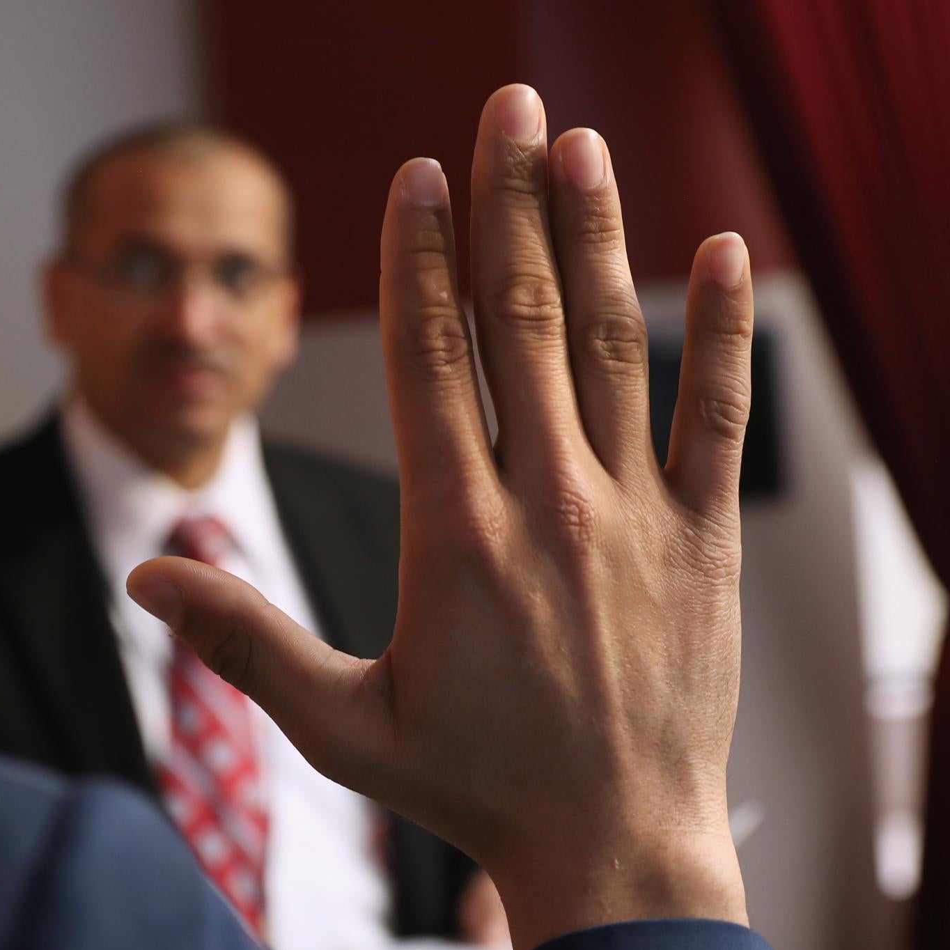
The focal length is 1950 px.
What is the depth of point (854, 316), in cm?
131.5
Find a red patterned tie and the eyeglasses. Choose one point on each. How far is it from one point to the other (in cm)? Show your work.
Red patterned tie: pixel (216, 758), depth: about 121.9 cm
Eyeglasses: pixel (177, 274), depth: about 130.4 cm
Offset across the image: about 31.7 cm
Depth offset = 130.4 - 121.9 = 8.5 cm
Straight-line distance = sqrt(offset across the image^2 + depth offset^2) = sqrt(31.7^2 + 8.5^2) = 32.8 cm
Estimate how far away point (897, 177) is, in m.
1.26
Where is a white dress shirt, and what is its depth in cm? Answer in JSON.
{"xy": [298, 794], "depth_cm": 121.9}
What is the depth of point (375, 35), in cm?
142.0
